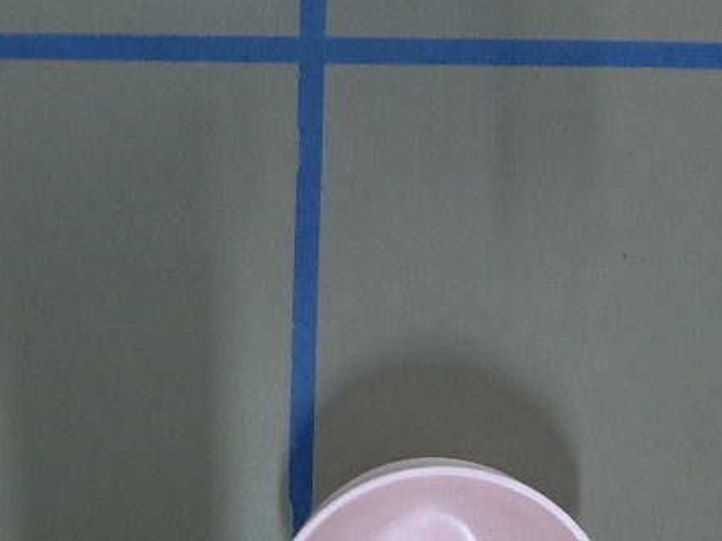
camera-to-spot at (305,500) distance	31 cm
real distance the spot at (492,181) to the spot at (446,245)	3 cm
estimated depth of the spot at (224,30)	30 cm
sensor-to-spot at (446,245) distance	31 cm
